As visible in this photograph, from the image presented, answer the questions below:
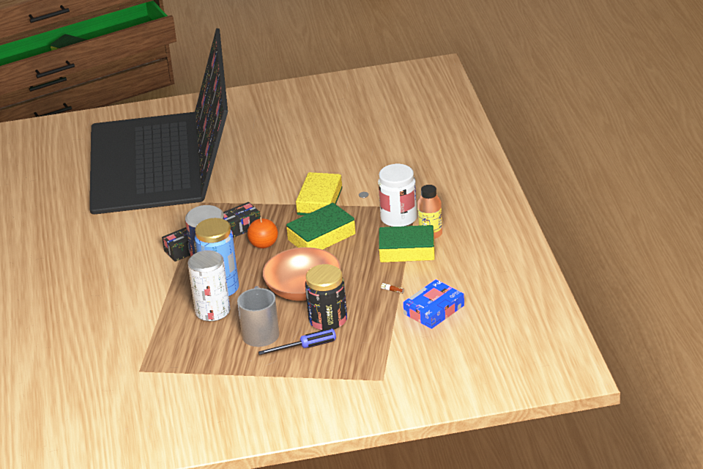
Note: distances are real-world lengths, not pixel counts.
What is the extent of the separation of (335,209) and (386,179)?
125 mm

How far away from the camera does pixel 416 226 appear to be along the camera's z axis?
352.9 centimetres

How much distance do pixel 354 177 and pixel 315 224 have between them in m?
0.234

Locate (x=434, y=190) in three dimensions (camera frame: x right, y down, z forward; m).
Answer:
(0.160, -0.084, 3.508)

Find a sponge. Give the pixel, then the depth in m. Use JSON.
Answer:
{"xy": [321, 228], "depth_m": 3.542}

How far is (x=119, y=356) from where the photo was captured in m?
3.321

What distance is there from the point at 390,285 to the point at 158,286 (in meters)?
0.449

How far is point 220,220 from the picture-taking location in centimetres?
340.0

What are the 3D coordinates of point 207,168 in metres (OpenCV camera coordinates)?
(-0.291, -0.133, 3.682)

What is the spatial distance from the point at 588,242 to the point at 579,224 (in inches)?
3.24

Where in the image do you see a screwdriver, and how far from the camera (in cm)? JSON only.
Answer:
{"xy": [307, 341], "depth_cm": 328.9}

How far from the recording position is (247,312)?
10.742ft

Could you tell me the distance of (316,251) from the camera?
348.2cm

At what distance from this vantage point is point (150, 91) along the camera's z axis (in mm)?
5287

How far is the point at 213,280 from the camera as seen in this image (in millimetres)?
3331

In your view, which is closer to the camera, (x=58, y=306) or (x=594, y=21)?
(x=58, y=306)

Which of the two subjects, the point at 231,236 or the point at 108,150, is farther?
the point at 108,150

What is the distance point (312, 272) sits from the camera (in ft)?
10.860

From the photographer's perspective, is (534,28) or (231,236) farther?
(534,28)
